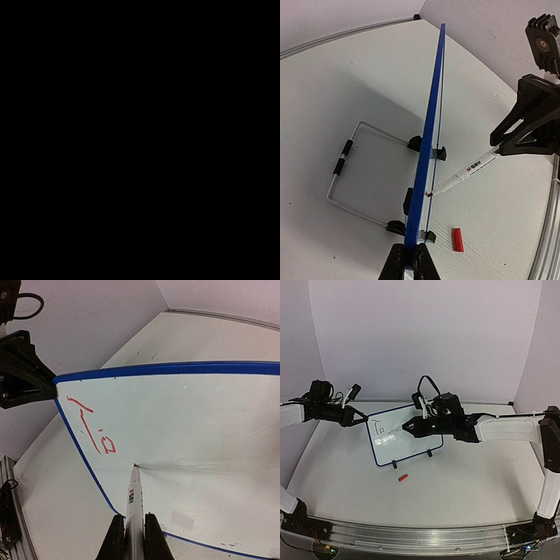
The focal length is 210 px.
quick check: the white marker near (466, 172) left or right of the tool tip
right
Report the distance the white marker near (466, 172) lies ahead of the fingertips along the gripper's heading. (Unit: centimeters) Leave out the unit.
9.8
